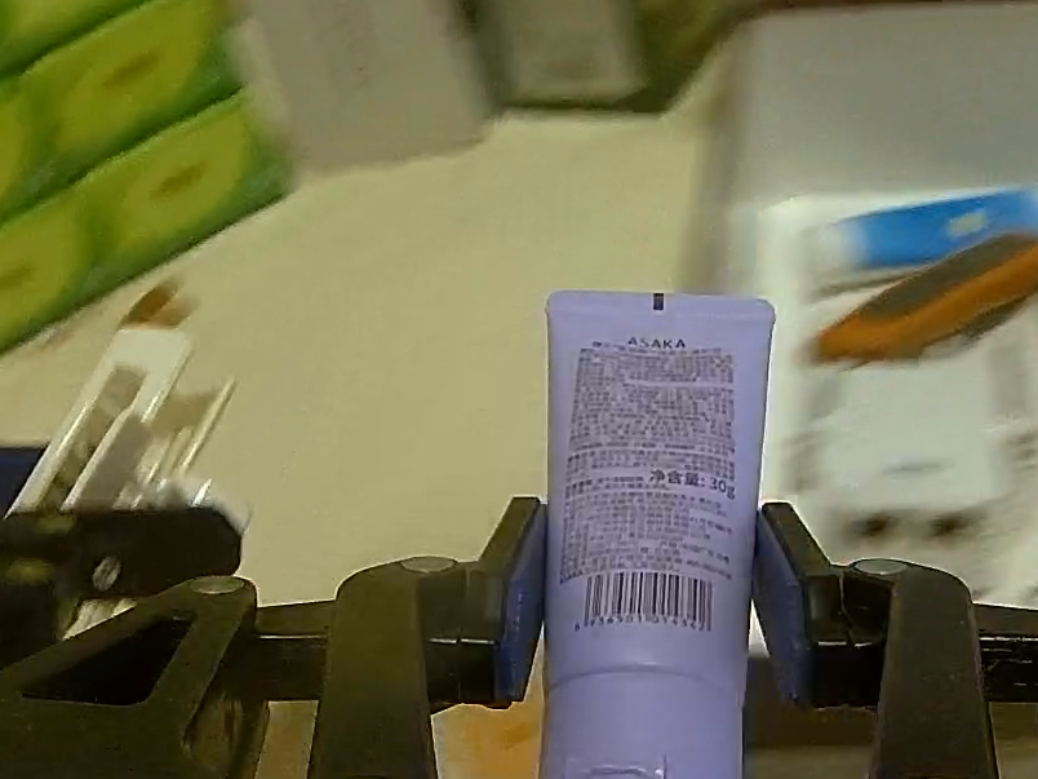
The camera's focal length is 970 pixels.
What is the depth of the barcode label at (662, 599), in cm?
13.0
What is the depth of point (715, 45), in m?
0.669
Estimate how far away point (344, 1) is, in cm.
56.1
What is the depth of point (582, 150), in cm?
59.4
